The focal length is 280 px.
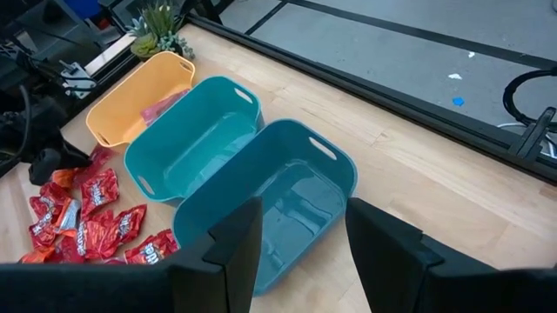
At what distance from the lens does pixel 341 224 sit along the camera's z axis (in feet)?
1.16

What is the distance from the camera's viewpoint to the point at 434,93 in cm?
140.2

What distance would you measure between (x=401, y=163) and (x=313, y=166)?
11.6cm

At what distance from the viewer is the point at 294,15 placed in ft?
7.08

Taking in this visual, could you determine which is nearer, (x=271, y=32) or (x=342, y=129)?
(x=342, y=129)

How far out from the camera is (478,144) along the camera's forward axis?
0.34 metres

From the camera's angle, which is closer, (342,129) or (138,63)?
(342,129)

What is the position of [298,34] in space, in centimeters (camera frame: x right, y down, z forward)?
(13.7, -88.8, 200.8)

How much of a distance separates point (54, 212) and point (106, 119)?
0.619 feet

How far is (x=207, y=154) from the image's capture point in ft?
1.57

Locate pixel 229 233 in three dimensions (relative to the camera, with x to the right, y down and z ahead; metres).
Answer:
(-0.013, 0.019, 0.073)

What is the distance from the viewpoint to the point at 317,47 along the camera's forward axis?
1871 millimetres

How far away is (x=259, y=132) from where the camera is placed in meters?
0.36

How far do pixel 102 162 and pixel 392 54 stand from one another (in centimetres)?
159.4

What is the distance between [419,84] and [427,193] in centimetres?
131.4

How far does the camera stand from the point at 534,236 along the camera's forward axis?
0.932 feet

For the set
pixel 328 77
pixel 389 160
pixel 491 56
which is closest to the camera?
pixel 389 160

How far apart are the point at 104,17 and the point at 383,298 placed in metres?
3.31

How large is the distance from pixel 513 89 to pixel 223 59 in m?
1.15

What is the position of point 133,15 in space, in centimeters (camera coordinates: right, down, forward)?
(-121.0, -118.5, 230.6)

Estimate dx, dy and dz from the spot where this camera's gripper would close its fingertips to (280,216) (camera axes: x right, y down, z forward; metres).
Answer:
(-0.009, 0.060, 0.269)

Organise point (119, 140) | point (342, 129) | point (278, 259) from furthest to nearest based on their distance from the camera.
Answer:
point (119, 140)
point (342, 129)
point (278, 259)

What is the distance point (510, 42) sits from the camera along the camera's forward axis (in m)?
1.42

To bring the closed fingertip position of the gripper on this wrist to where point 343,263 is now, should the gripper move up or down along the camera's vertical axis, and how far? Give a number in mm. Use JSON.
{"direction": "down", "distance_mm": 105}

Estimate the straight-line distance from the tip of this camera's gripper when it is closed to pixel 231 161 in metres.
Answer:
0.26

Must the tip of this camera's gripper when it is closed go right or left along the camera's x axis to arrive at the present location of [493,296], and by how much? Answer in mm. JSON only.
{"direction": "right", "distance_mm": 22}

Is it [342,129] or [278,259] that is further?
[342,129]
